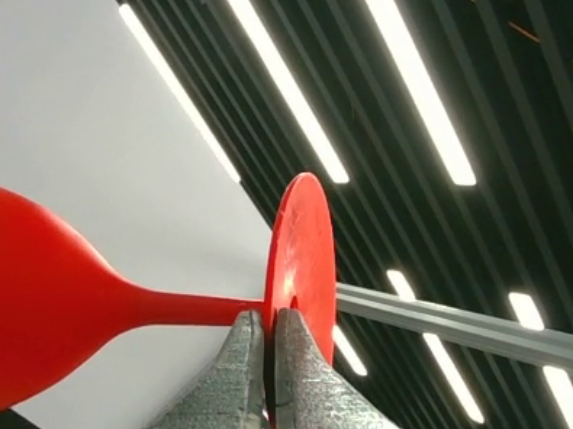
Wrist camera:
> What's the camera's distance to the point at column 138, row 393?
Approximately 91.5 cm.
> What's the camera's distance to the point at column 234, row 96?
Approximately 308.5 cm.
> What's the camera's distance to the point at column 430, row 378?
Approximately 361.5 cm.
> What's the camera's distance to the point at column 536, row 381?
Approximately 289.5 cm.
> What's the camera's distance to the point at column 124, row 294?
Approximately 14.8 cm.
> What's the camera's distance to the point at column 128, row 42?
Approximately 89.1 cm.
